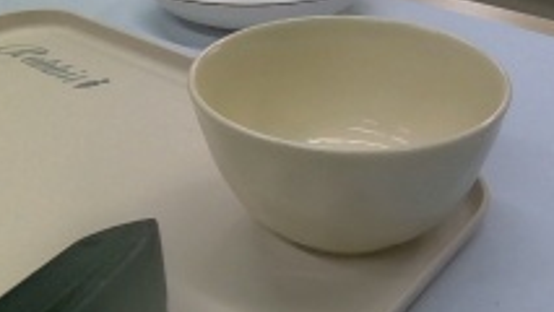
### Compute the depth of the spot at (336, 29) in camera coordinates. In cm, please.
around 26.6 cm

### please estimate depth for the spot at (126, 113)
In cm, please.
around 33.6 cm

### Between the spot at (235, 71) and the spot at (336, 29), how far is it? In cm, please.
around 5.3 cm

### From the camera's viewpoint, is the spot at (180, 87) closer in than the spot at (396, 27)?
no

### Compute the depth of the spot at (477, 107) in camera coordinates. In cm, please.
around 22.6 cm

### Find the distance between the spot at (235, 71) and the camera. In cm, please.
around 24.9 cm

